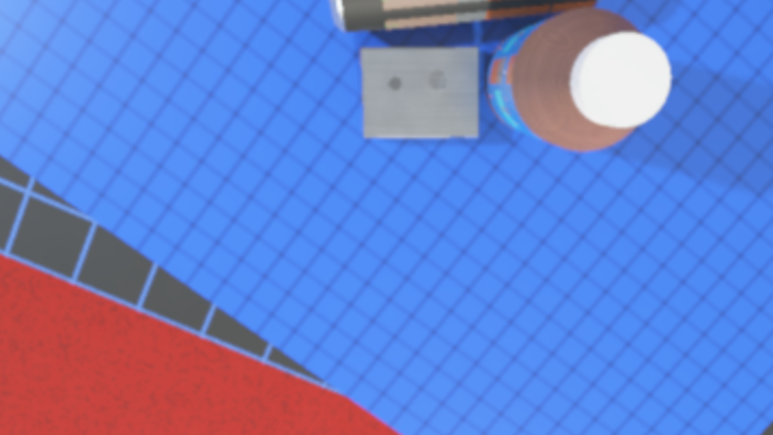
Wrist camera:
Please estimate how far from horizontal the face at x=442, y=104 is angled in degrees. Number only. 0
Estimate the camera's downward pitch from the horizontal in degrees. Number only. 80
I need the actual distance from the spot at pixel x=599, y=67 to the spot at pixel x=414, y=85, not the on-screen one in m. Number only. 0.160
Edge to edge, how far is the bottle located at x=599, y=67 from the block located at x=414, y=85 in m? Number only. 0.005
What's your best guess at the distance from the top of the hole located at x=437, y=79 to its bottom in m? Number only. 0.006
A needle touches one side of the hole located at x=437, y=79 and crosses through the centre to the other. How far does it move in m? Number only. 0.010
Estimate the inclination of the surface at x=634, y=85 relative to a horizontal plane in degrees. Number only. 0
